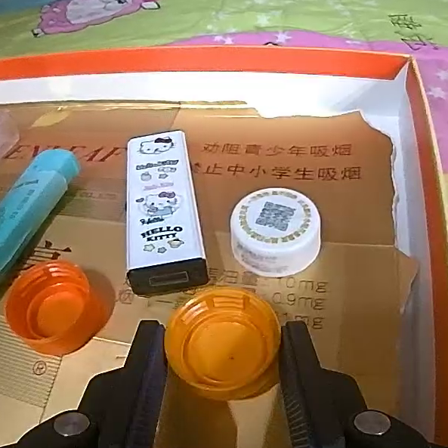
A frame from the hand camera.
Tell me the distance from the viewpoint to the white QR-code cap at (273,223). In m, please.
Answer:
0.149
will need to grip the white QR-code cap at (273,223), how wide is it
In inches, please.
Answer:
1.1
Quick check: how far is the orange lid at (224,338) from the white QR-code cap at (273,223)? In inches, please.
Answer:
1.7
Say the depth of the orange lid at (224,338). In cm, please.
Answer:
12.2
